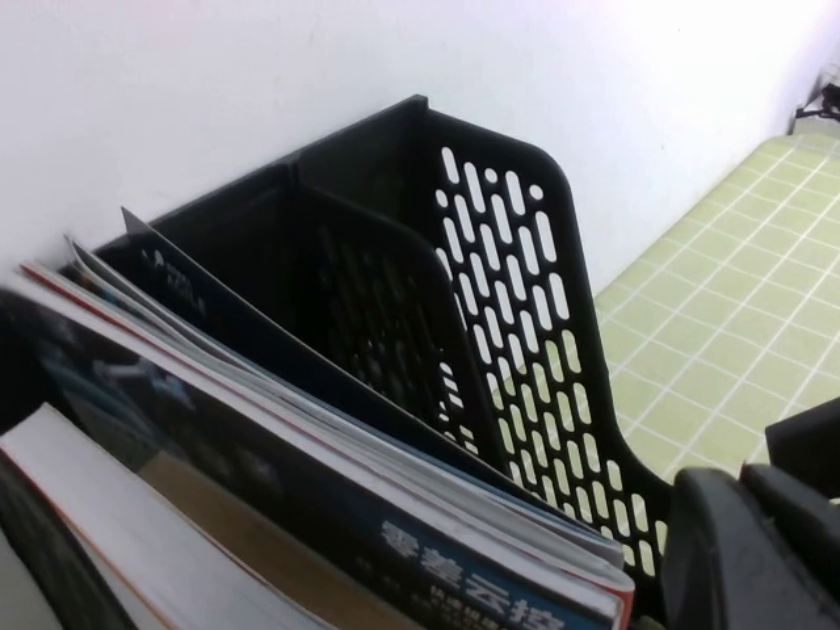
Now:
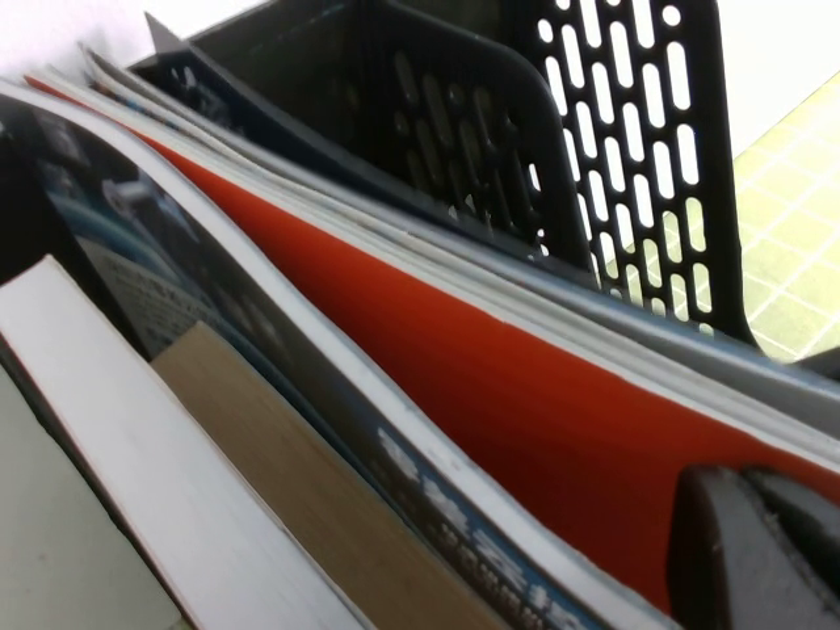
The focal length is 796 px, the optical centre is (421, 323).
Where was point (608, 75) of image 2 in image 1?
[492, 233]
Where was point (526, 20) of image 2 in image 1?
[426, 189]
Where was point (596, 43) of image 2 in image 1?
[481, 209]
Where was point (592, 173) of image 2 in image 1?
[487, 309]
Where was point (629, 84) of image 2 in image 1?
[509, 241]
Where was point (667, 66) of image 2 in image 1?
[536, 228]
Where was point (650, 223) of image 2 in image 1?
[536, 349]
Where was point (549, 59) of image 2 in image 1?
[446, 219]
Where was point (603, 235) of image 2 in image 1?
[500, 359]
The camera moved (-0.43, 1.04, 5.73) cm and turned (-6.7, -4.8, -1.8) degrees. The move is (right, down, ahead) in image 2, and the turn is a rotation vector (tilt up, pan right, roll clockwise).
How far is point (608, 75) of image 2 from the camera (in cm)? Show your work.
Same point in image 1: (492, 233)
Lens distortion: small
With the camera's turn undone = (492, 233) rotated by (6.7, 4.8, 1.8) degrees = (566, 139)
Disparity in y = 139 − 75 = 64 px
Pixels from centre = 139 − 323 = -184 px
Depth = (focal length × move down − pixels from centre × move ahead) / disparity = (796 × 1.04 − (-184) × 5.73) / 64 = (827.84 − (-1054.32)) / 64 = 1882.16 / 64 = 29.4 cm
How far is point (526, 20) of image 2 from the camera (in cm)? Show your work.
Same point in image 1: (426, 189)
Lens distortion: small
With the camera's turn undone = (426, 189) rotated by (6.7, 4.8, 1.8) degrees = (500, 91)
Disparity in y = 91 − 20 = 71 px
Pixels from centre = 91 − 323 = -232 px
Depth = (focal length × move down − pixels from centre × move ahead) / disparity = (796 × 1.04 − (-232) × 5.73) / 71 = (827.84 − (-1329.36)) / 71 = 2157.2 / 71 = 30.4 cm
